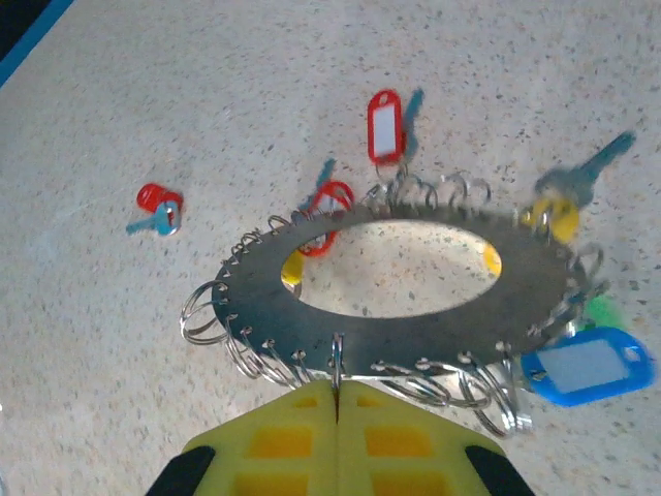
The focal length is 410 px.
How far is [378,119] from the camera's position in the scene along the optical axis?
0.826ft

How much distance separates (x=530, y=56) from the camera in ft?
0.752

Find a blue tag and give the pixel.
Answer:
(588, 364)

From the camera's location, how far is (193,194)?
0.295m

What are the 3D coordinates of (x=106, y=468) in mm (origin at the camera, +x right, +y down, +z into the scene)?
(-140, 134, 248)

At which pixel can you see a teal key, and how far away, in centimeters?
(598,166), 19.7 centimeters

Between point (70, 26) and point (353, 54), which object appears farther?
point (70, 26)

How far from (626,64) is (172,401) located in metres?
0.315

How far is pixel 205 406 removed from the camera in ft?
0.775

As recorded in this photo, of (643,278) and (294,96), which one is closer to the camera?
(643,278)

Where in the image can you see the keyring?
[413, 329]

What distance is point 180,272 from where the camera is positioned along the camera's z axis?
277mm

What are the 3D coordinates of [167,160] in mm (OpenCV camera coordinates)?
(-130, -72, 318)

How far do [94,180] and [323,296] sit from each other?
24.8 cm

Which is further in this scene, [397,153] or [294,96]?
[294,96]

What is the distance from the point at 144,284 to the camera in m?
0.285

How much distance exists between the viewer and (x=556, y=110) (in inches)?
8.42

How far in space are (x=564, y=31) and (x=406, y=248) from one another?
153mm

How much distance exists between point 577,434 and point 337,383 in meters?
0.136

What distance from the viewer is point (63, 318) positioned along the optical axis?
306mm

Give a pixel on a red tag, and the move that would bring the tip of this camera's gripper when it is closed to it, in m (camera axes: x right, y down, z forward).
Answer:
(384, 126), offset (0.031, -0.111, 0.154)
